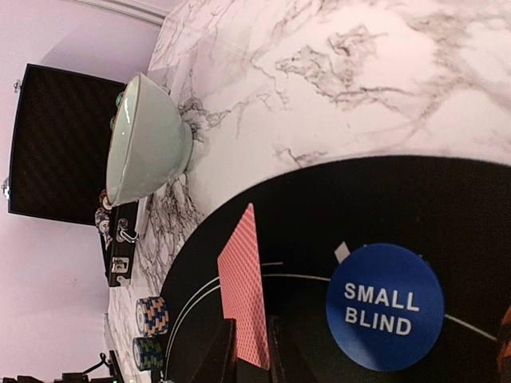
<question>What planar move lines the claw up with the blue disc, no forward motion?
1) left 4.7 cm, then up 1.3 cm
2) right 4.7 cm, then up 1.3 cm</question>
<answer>2</answer>
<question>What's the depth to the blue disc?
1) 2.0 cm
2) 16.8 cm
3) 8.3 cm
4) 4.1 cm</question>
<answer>3</answer>
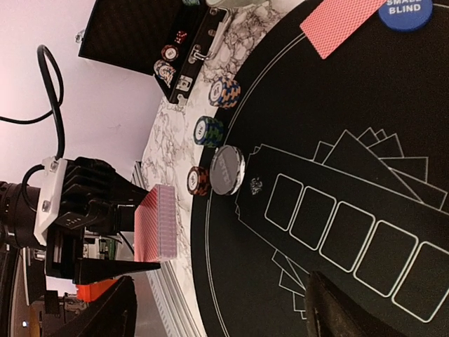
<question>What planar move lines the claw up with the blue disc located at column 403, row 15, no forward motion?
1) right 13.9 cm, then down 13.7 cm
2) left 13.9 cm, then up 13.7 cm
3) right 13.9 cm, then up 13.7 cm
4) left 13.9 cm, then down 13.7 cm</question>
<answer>3</answer>
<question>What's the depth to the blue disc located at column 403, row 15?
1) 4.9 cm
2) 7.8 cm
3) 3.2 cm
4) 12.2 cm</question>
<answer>4</answer>
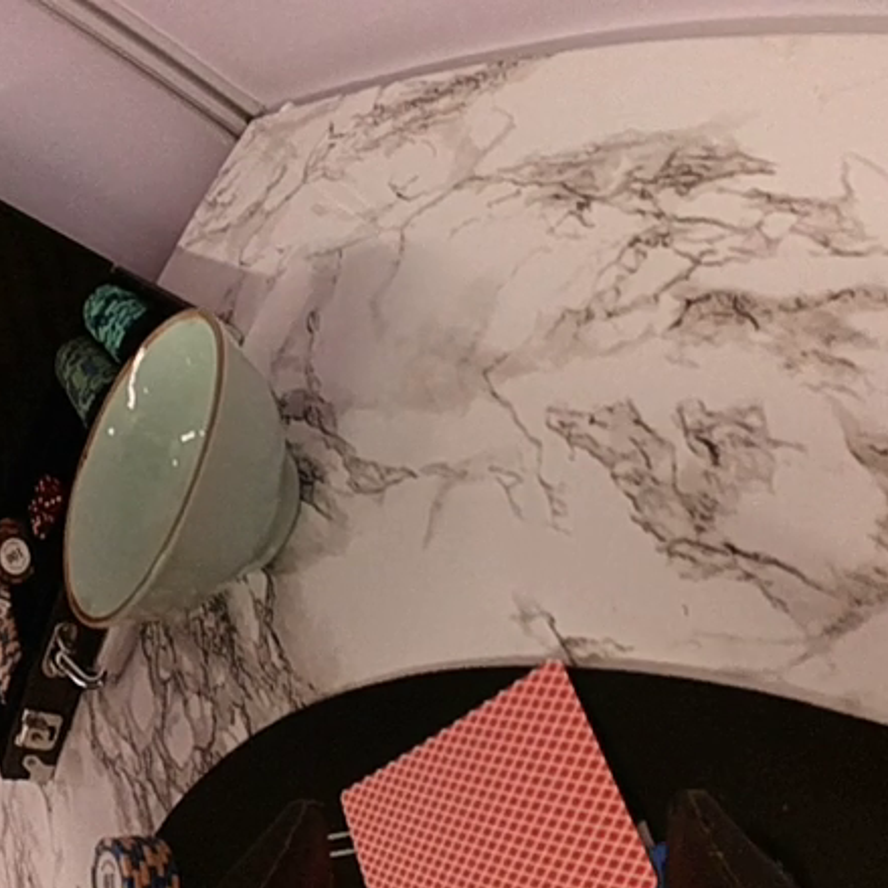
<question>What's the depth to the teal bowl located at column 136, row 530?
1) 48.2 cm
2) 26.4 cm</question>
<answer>2</answer>
